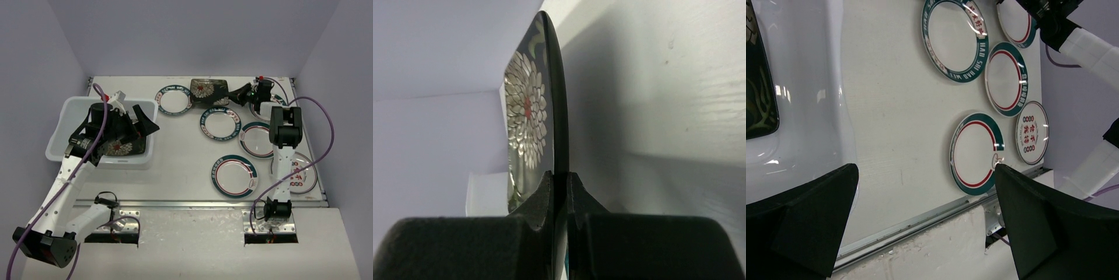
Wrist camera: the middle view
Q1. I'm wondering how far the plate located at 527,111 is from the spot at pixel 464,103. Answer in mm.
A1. Approximately 705 mm

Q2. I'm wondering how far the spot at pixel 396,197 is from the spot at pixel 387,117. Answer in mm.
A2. Approximately 268 mm

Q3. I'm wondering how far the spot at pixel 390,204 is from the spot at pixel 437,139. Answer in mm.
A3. Approximately 260 mm

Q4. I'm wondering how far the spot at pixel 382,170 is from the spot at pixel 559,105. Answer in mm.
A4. Approximately 858 mm

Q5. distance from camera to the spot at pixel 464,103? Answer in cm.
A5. Approximately 82.8 cm

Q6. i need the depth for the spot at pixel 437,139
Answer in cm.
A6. Approximately 80.1 cm

